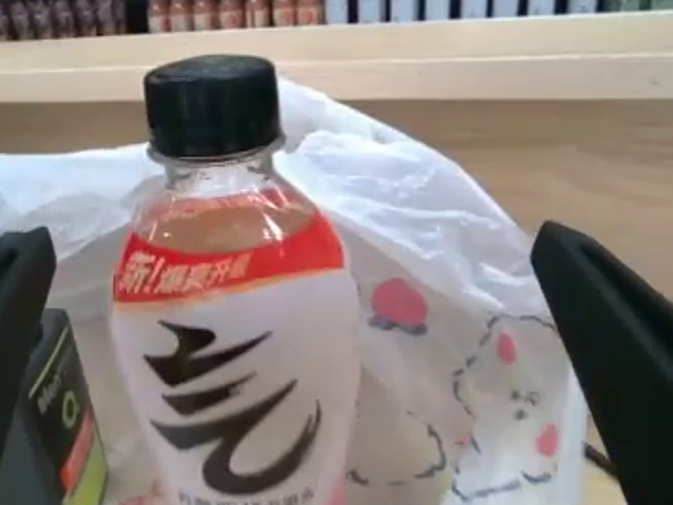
(1) In terms of distance to the camera, which is greater: pixel [488, 224] or pixel [148, 367]?
Solution: pixel [488, 224]
(2) Judging from the image, how far is pixel [638, 341] from pixel [624, 364]? I need it in cm.
Solution: 0.5 centimetres
(3) Tell me the distance between pixel [558, 265] and pixel [16, 186]. I need it in cm.
Solution: 23.6 centimetres
(4) How far off is pixel [624, 364] from whoever took this picture? I need it in cm.
Solution: 10.1 centimetres
(5) Can you tell me which is farther away, pixel [558, 265] or pixel [16, 186]?
Solution: pixel [16, 186]
